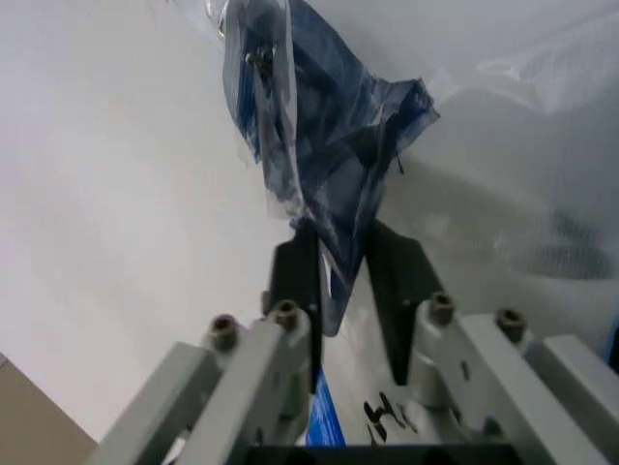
Depth to the surface at (312, 232), please.
(a) 8.9 in (b) 4.9 in
Answer: b
How far is the surface at (603, 285) away from the surface at (366, 360)?
(a) 5.2 in (b) 9.0 in (c) 15.5 in
Answer: a
Distance from camera to the surface at (603, 285): does it exceed 4.1 in?
(a) No (b) Yes
Answer: b
closer one? the surface at (573, 272) / the surface at (385, 246)
(a) the surface at (385, 246) (b) the surface at (573, 272)
Answer: a
Judge whether the surface at (359, 219) lies more than 10 in away from the camera.
(a) Yes (b) No
Answer: b
distance camera the surface at (496, 167)
(a) 3.0 in (b) 10.4 in (c) 5.6 in
Answer: c
Report the depth value at the surface at (366, 360).
(a) 8.6 in (b) 6.0 in
Answer: a
Quick check: how far is the surface at (312, 232) from the surface at (573, 272)?
(a) 4.6 in (b) 2.3 in (c) 3.2 in (d) 1.6 in
Answer: a
